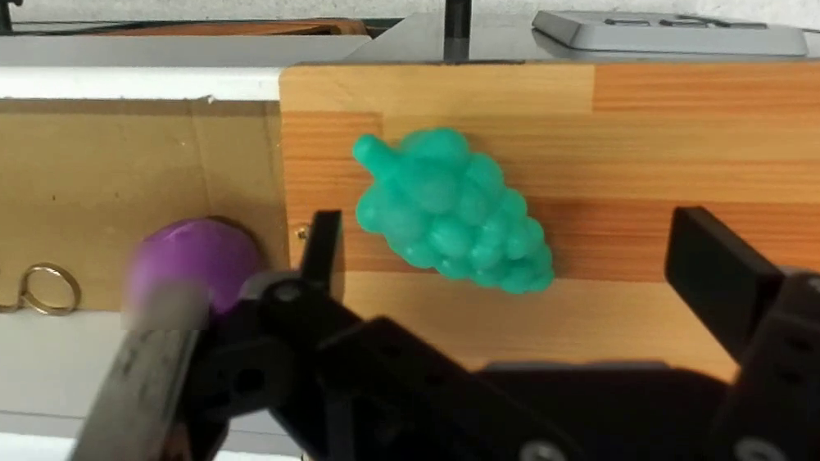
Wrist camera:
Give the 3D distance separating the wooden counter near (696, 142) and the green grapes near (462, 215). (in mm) 87 millimeters
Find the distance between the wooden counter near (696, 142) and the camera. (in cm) 20.2 centimeters
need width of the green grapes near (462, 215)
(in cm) 4.2 centimeters
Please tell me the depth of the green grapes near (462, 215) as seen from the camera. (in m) 0.180 meters
